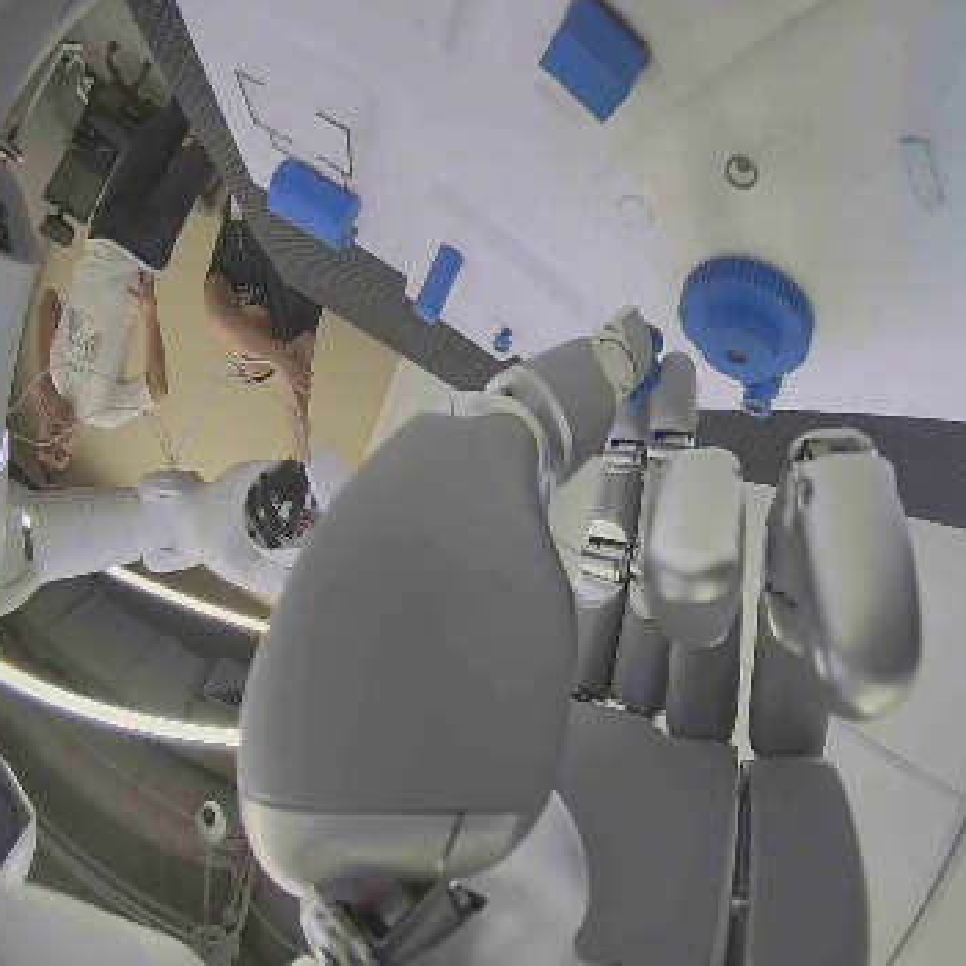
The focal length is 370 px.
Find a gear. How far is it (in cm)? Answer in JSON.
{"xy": [747, 323], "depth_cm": 12.8}
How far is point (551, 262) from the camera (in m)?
0.19
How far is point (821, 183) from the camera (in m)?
0.08
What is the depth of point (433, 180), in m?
0.17
